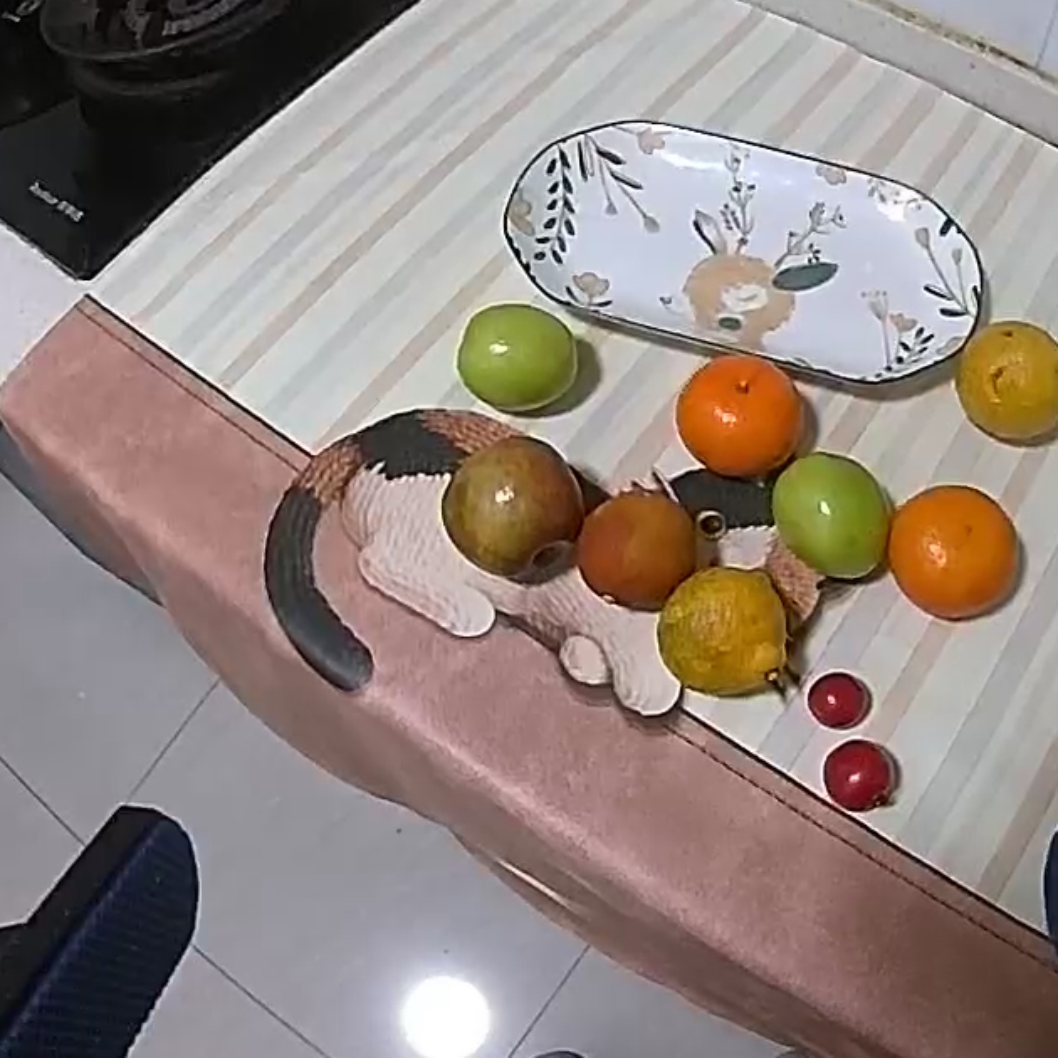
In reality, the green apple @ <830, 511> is 0.056 m wide.
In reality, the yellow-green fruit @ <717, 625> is 0.056 m wide.
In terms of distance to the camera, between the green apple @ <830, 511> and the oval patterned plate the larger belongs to the oval patterned plate.
